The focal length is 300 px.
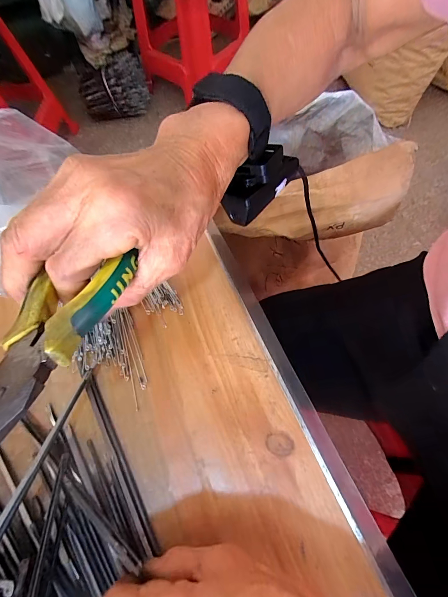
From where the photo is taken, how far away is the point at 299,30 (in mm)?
219

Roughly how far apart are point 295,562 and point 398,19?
0.394 metres

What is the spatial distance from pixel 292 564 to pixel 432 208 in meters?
1.217

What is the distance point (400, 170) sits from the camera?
1.277ft

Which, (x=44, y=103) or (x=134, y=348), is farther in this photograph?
(x=44, y=103)

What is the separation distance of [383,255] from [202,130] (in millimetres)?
994

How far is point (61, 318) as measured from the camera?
0.473 ft

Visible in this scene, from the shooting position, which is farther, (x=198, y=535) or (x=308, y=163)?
(x=308, y=163)

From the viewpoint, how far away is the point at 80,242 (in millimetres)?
143

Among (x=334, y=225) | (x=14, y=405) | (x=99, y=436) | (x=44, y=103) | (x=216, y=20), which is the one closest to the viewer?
(x=14, y=405)

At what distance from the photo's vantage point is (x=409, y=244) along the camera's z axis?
102.5 cm

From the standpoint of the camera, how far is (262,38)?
0.686 ft

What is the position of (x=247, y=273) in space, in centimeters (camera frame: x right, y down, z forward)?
(4.6, -4.9, 59.4)

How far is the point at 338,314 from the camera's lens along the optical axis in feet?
1.284

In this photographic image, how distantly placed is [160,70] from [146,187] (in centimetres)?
153.3

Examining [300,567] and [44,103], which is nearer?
[300,567]

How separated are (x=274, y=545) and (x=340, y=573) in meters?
0.045

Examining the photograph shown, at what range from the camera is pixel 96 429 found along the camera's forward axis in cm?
23.8

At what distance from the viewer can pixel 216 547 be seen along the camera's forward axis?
167 mm

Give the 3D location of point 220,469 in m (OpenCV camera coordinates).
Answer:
(-0.003, 0.128, 0.223)

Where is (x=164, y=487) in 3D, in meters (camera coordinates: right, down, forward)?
(-0.044, 0.139, 0.219)

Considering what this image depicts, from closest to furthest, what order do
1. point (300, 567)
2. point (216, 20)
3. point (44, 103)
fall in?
point (300, 567)
point (44, 103)
point (216, 20)

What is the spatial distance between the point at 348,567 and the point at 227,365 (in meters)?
0.156
